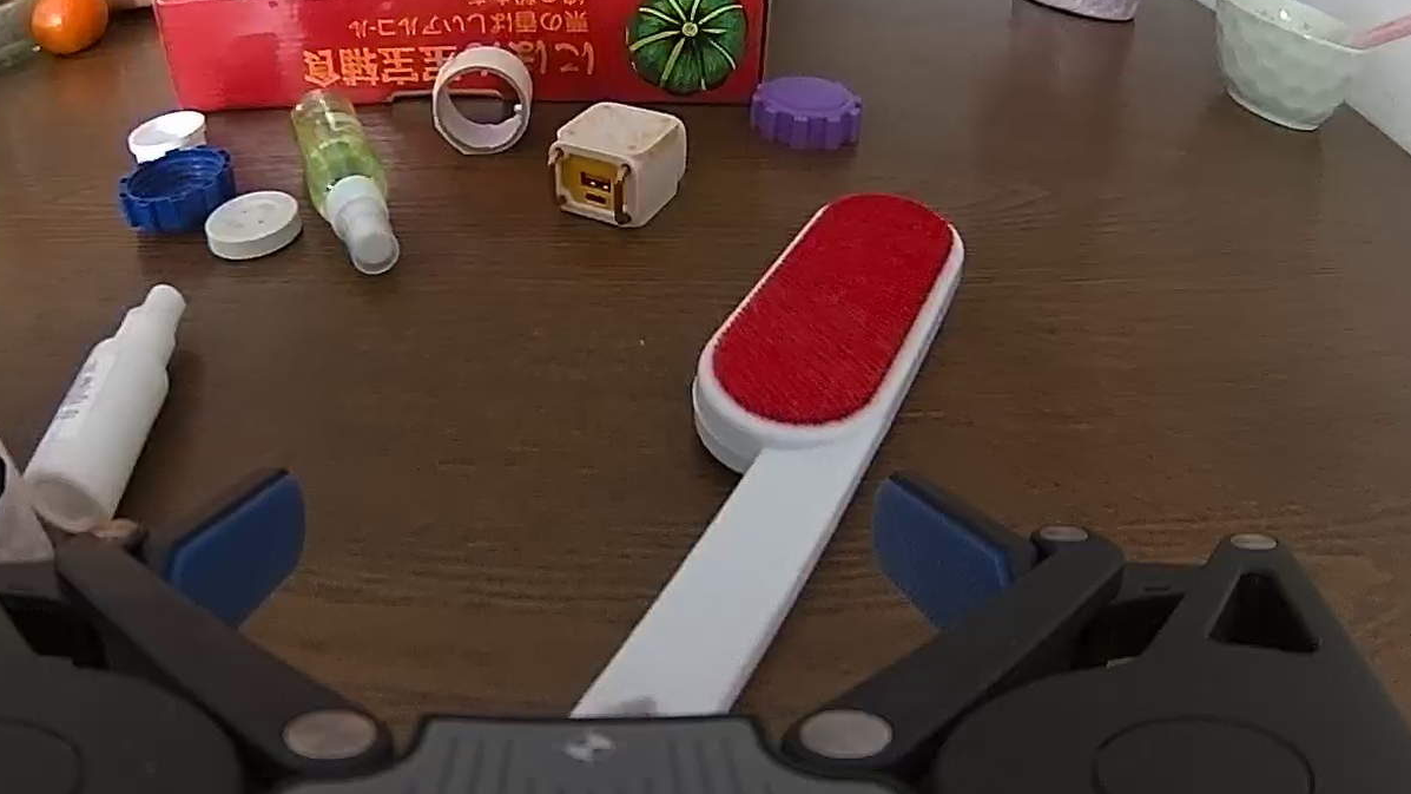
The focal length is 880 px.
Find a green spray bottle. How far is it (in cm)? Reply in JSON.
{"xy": [337, 151], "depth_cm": 34.3}
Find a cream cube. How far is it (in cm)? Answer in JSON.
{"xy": [620, 165], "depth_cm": 32.7}
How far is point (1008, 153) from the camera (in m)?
0.39
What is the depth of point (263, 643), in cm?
19.0
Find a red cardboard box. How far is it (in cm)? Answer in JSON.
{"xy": [473, 33], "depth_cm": 42.3}
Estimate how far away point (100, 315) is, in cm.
30.4
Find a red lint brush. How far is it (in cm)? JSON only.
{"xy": [832, 328], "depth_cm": 24.3}
